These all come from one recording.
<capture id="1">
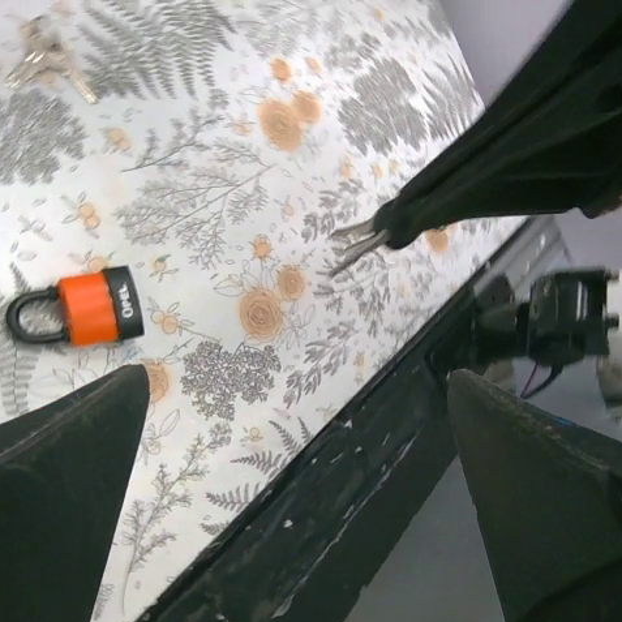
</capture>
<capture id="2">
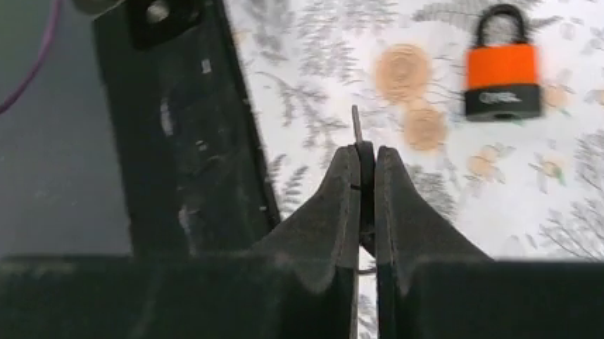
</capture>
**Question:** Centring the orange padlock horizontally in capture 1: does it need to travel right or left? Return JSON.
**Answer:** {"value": "right"}

